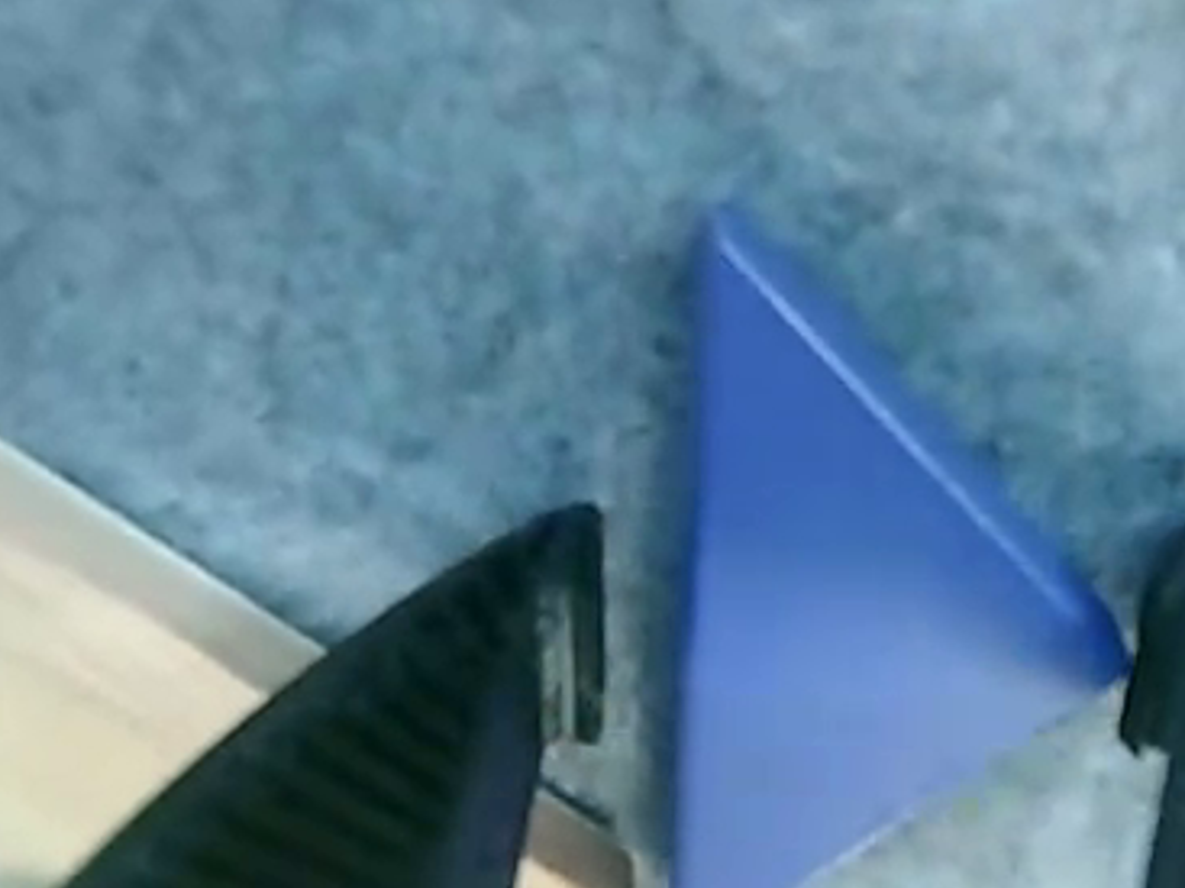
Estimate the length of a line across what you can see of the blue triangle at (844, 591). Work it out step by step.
Actual size ≈ 3.1 cm
Edges: (691, 585), (1098, 601)
Size in the image = √((1098 − 691)² + (601 − 585)²) = 407 px
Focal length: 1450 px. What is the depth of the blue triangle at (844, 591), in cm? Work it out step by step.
Distance from the camera = focal length × actual size ÷ size in the image = 1450 × 3.1 ÷ 407 = 11.0 cm
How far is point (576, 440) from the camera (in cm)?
11.6
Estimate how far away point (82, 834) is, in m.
0.13
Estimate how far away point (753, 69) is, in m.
0.11
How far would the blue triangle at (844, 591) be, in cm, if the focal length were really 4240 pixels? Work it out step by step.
Distance from the camera = focal length × actual size ÷ size in the image = 4240 × 3.1 ÷ 407 = 32.3 cm
